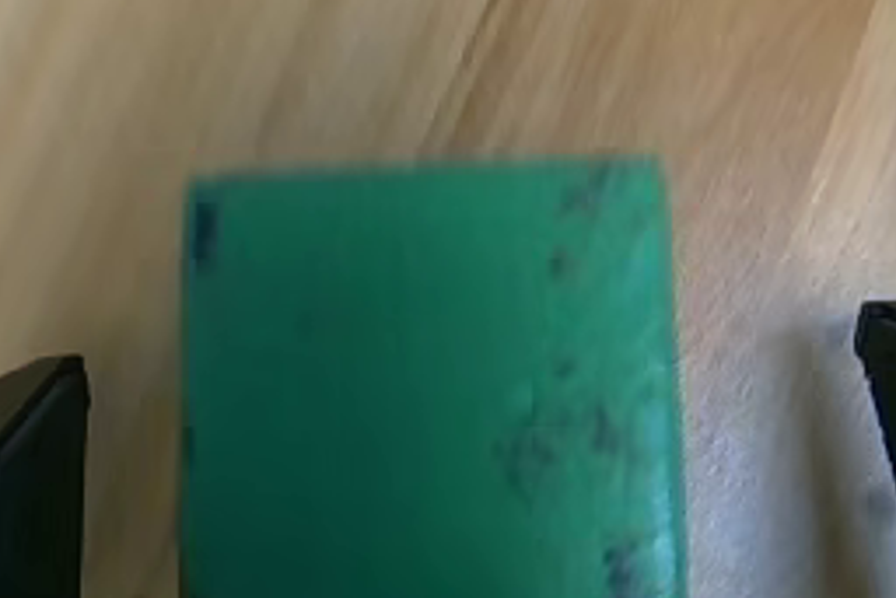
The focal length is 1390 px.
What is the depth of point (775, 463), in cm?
14.3
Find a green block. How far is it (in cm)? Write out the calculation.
Location: (428, 351)
Edge pixels: (187, 416), (677, 408)
Size in pixels = √((677 - 187)² + (416 - 408)²) = 490 px
Physical size ≈ 3.6 cm
Distance from the camera = focal length × physical size / size in pixels = 1390 × 3.6 / 490 = 10.2 cm
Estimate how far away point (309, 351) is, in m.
0.104
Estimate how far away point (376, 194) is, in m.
0.105
